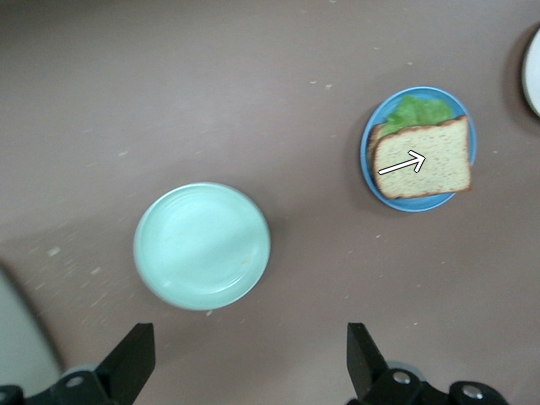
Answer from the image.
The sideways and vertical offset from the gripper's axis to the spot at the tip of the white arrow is 238 millimeters to the right and 106 millimeters up.
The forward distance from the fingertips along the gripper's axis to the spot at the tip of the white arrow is 343 millimeters.
